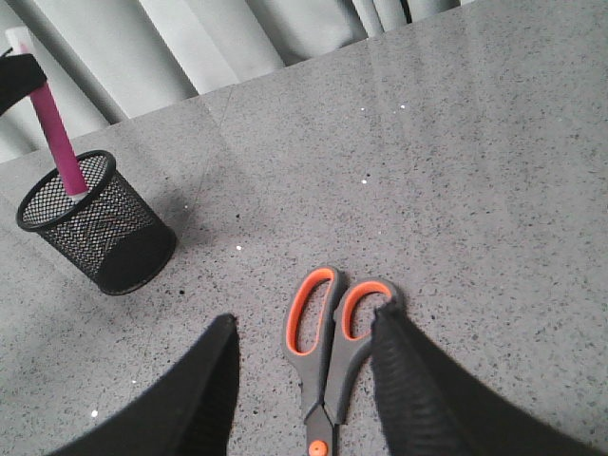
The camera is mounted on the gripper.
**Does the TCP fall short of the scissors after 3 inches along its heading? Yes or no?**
Yes

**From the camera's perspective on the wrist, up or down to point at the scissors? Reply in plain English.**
To be aimed dead at the scissors, I should move in my camera view down.

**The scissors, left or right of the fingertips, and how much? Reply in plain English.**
In the left-right direction, the scissors is displaced from the claw by 0.5 inches right.

